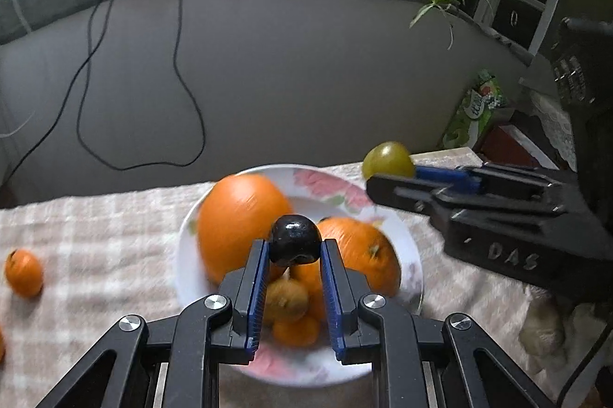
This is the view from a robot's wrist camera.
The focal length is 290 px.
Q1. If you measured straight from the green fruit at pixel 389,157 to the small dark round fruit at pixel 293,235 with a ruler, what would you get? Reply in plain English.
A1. Going straight from the green fruit at pixel 389,157 to the small dark round fruit at pixel 293,235 covers 81 mm.

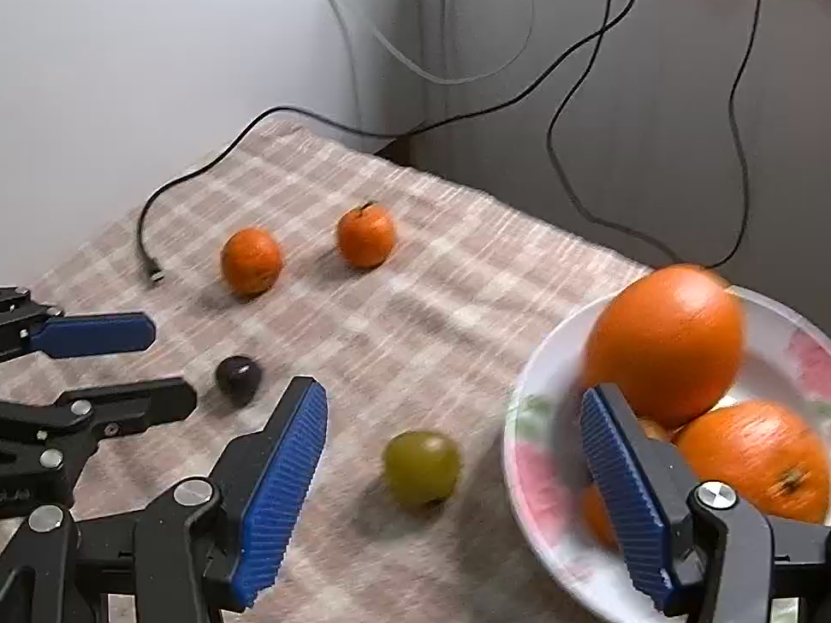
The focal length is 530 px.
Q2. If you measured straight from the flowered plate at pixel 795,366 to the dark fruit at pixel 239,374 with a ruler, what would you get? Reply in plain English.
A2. Going straight from the flowered plate at pixel 795,366 to the dark fruit at pixel 239,374 covers 282 mm.

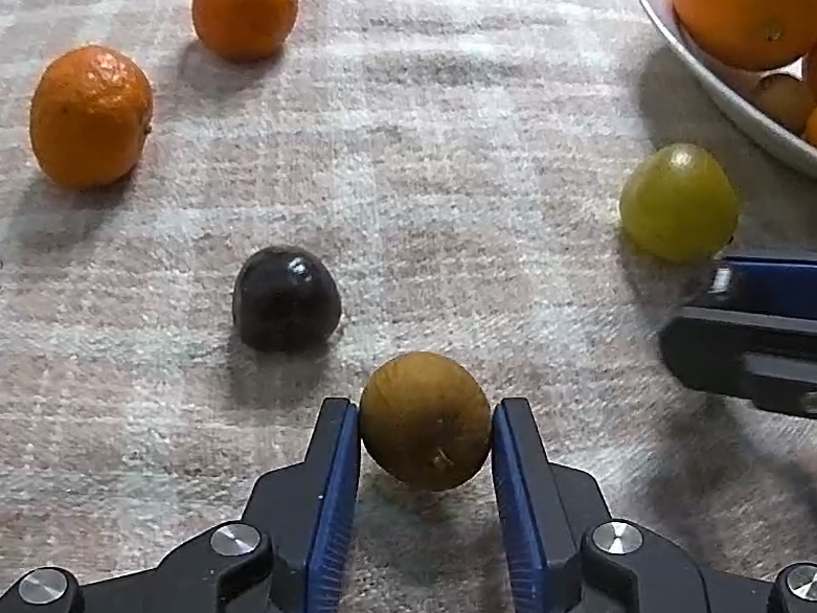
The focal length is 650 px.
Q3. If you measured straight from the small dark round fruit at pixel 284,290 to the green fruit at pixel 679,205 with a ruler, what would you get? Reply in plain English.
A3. Going straight from the small dark round fruit at pixel 284,290 to the green fruit at pixel 679,205 covers 102 mm.

